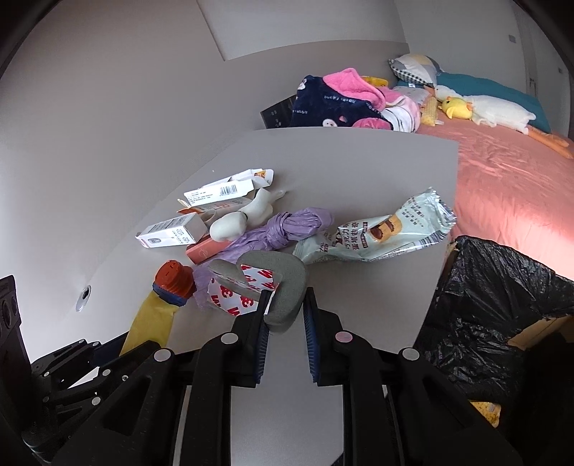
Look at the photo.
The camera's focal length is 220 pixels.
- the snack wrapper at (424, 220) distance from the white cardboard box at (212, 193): 24 cm
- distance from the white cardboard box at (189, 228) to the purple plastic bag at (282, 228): 11 cm
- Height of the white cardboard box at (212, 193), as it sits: 4 cm
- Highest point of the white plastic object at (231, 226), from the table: 5 cm
